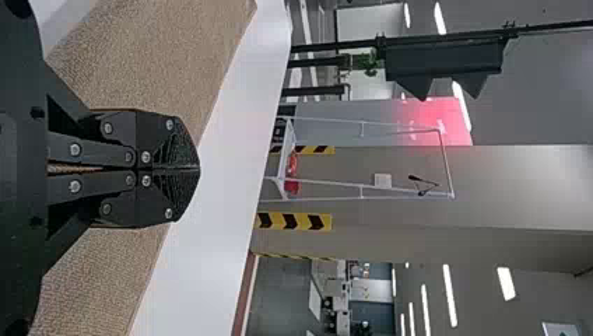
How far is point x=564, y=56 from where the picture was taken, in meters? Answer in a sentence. The depth of point x=564, y=56 is 3.125 meters.
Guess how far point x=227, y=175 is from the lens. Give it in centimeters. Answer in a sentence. In this image, the depth of point x=227, y=175 is roughly 45.1 centimeters.
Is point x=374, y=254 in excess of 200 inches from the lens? Nope.
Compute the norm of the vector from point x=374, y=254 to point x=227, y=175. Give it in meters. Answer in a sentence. The Euclidean distance from point x=374, y=254 to point x=227, y=175 measures 2.331 meters.
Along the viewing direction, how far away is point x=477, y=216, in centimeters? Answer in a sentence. From the viewpoint of this photo, point x=477, y=216 is 198.8 centimeters away.
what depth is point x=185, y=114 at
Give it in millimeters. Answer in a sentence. The camera sees point x=185, y=114 at a depth of 323 millimeters.
